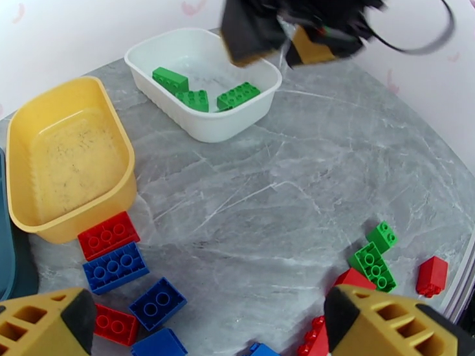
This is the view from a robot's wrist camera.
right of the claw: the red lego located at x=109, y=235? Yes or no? no
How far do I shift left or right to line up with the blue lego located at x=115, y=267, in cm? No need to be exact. Around 10 centimeters to the left.
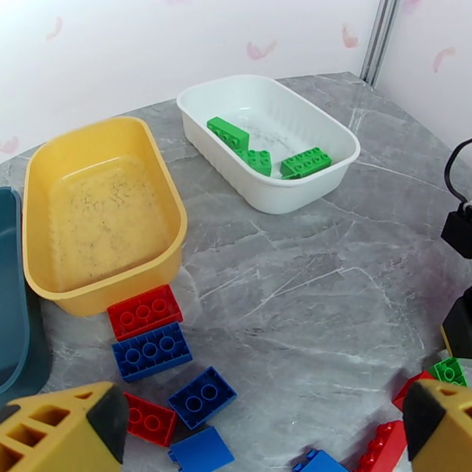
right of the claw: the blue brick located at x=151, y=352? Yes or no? no
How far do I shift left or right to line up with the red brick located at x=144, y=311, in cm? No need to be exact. Around 11 centimeters to the left.
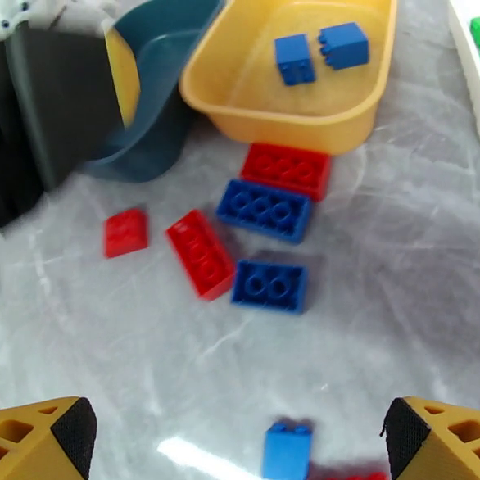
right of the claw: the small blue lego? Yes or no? yes
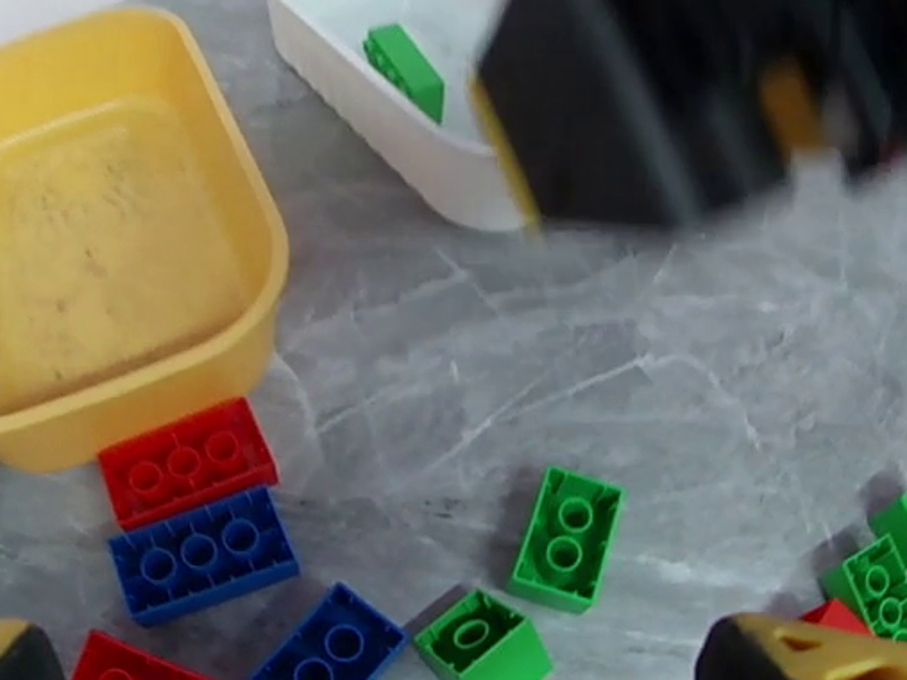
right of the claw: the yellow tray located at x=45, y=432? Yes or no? no
